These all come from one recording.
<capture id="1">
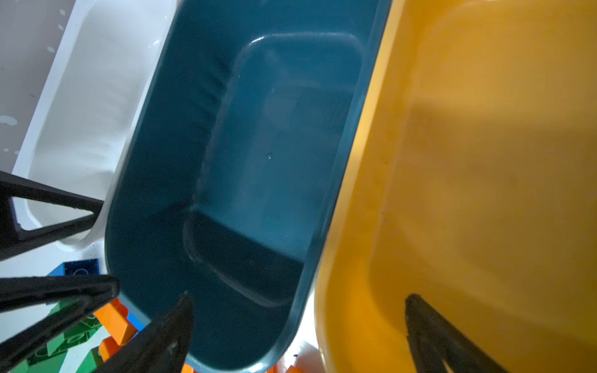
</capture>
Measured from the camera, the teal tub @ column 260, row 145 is nineteen centimetres away.
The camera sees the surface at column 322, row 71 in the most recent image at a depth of eighteen centimetres.
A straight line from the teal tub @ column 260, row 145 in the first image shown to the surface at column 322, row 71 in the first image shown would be eight centimetres long.
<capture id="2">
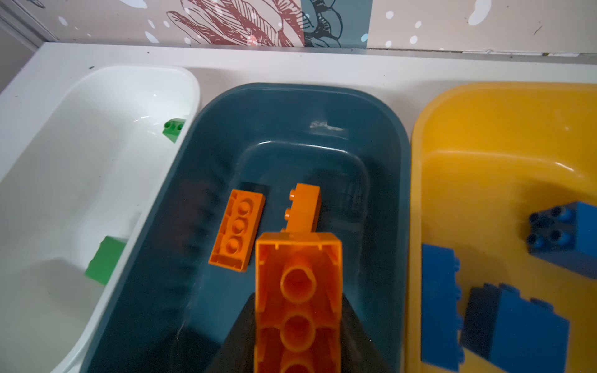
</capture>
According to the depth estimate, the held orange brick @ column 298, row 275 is eight centimetres from the camera.
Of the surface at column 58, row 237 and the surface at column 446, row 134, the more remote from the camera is the surface at column 58, row 237.
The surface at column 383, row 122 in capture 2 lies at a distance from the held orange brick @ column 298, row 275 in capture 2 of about twelve centimetres.
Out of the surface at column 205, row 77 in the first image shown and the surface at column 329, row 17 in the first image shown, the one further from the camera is the surface at column 205, row 77 in the first image shown.
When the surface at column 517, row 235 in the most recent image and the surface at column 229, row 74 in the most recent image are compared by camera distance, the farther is the surface at column 229, row 74 in the most recent image.
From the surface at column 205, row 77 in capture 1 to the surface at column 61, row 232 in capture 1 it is seventeen centimetres.
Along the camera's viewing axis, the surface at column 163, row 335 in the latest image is sixteen centimetres out.
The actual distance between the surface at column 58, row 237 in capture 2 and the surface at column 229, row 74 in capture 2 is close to twenty-six centimetres.
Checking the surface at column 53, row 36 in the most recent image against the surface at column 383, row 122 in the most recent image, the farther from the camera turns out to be the surface at column 53, row 36 in the most recent image.
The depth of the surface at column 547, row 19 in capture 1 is twelve centimetres.
